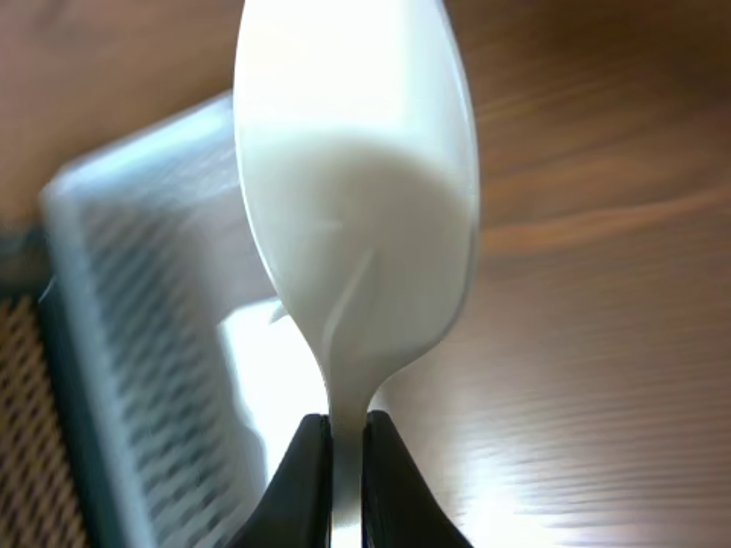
Q1. Find the distance between the spot at pixel <585, 93> and the camera. Use centimetres.
A1. 25.8 centimeters

Q2. Not the pixel distance, the real one: how far is the spot at pixel <127, 297> from the spot at pixel <676, 504> in centimetres?
A2. 30.8 centimeters

Q3. I want to know how far the spot at pixel <608, 143> is from the spot at pixel <637, 524>. Use centimetres.
A3. 19.6 centimeters

Q4. What depth does the camera see the spot at pixel <676, 504> at in centimetres?
A4. 25.6 centimeters

Q5. What is the distance between the camera and the spot at pixel <608, 143> in centimetres?
A5. 25.7 centimeters

